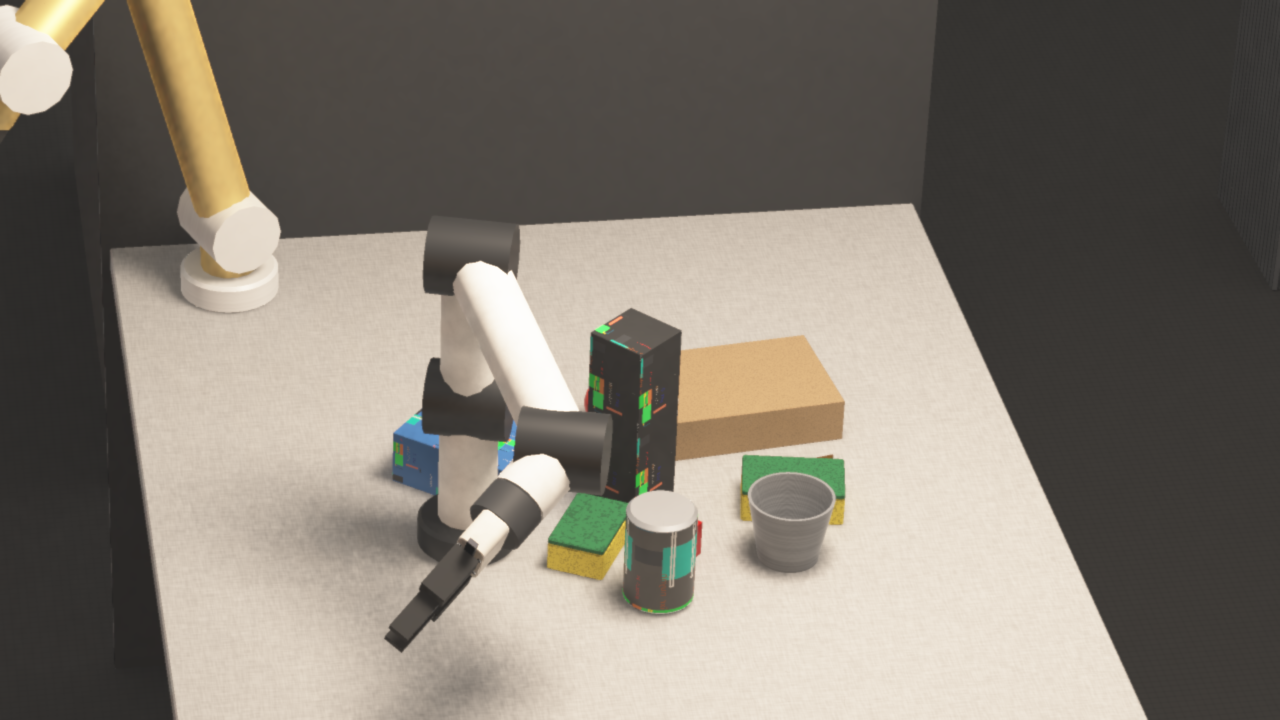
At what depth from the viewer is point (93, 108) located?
5.670 meters

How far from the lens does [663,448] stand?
4.581 meters

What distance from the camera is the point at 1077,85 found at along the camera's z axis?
674.9 cm

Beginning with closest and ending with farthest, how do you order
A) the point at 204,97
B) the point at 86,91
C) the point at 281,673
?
1. the point at 281,673
2. the point at 204,97
3. the point at 86,91

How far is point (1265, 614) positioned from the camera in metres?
5.544

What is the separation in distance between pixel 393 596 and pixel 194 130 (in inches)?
25.49

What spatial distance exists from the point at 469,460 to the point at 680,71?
76.4 centimetres

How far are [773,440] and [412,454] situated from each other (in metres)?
0.404

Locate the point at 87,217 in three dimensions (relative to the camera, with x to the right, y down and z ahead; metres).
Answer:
(-0.776, -0.200, 6.055)

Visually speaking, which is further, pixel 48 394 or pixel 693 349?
pixel 48 394

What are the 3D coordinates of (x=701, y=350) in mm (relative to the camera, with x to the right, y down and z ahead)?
(68, -11, 4795)

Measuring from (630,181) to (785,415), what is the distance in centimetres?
51.6

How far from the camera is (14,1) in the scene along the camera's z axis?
685.6cm

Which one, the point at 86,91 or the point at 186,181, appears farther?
the point at 86,91

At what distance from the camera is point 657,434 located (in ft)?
14.963

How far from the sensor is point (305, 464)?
15.294ft

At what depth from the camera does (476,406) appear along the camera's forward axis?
14.483ft

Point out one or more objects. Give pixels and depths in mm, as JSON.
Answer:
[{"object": "sponge", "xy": [588, 536], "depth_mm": 4497}, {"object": "box", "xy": [755, 398], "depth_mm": 4714}]
